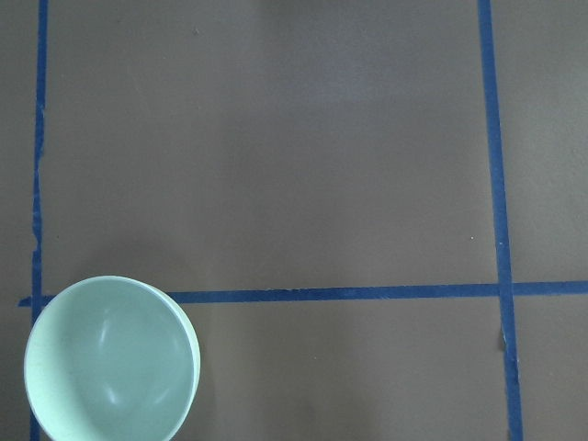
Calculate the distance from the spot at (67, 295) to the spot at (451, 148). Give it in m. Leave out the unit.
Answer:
0.324
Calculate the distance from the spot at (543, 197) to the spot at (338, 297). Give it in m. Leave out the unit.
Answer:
0.180
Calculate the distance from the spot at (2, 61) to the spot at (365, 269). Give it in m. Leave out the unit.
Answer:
0.396
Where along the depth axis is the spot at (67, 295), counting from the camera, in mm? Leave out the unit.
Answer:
327
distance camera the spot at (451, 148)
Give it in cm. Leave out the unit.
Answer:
34.5
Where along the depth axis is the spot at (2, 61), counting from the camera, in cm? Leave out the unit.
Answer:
40.7
